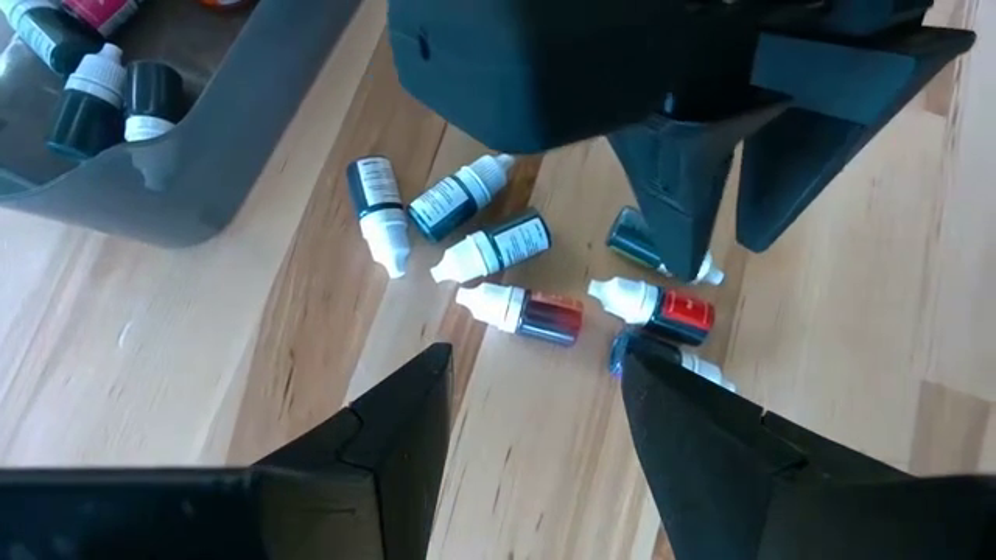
the on-screen vertical direction for getting the dark bottle seen at (56, 36) to the red-labelled bottle seen at (534, 313) is down
The horizontal direction the red-labelled bottle seen at (534, 313) must move in the image to reach the dark bottle seen at (56, 36) is left.
